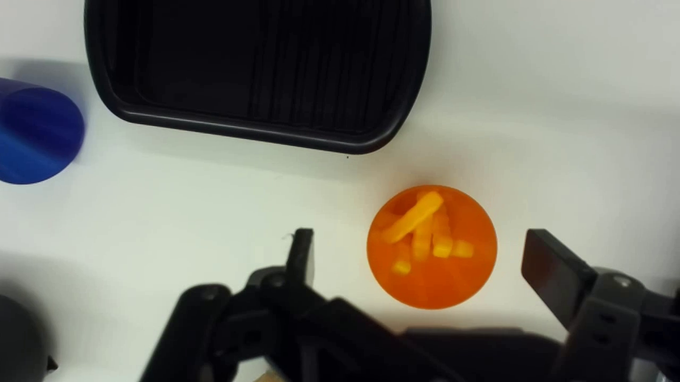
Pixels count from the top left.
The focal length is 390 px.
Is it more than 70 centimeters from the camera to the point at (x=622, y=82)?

no

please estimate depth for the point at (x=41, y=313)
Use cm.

36.4 centimeters

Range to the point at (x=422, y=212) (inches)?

11.1 inches

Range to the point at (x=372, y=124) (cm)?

31.2 centimeters

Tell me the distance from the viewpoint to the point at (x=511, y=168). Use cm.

31.0 centimeters

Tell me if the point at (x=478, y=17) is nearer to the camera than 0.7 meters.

yes

